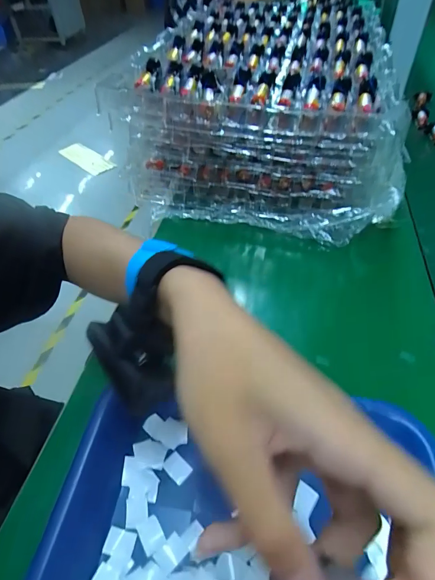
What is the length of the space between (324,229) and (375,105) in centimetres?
14.0

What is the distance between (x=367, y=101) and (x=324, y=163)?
0.078 meters

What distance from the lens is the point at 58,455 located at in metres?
0.268

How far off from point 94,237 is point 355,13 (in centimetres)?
67.3

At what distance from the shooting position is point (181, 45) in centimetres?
46.7

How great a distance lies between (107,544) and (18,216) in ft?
0.842

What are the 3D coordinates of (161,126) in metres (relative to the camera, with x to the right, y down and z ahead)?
(-0.065, -0.188, 0.395)

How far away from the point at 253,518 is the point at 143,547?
15.2 cm

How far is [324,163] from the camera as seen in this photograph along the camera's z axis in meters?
0.388

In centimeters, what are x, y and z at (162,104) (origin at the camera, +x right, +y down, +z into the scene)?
(-6.0, -20.3, 37.7)

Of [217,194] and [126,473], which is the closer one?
[126,473]

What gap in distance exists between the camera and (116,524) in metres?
0.233

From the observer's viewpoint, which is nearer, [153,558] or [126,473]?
[153,558]

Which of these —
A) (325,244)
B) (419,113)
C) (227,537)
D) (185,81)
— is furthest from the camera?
(419,113)

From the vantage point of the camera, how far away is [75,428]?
0.277 meters

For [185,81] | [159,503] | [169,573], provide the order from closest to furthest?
[169,573] → [159,503] → [185,81]

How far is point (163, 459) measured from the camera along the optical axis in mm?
262

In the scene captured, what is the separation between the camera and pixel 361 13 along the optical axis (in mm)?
632

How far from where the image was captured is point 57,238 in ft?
0.990

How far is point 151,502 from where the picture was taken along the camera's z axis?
241 millimetres

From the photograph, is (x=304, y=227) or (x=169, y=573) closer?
(x=169, y=573)

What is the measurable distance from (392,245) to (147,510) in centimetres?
44.2

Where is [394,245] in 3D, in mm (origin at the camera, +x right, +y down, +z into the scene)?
(245, -62, 483)
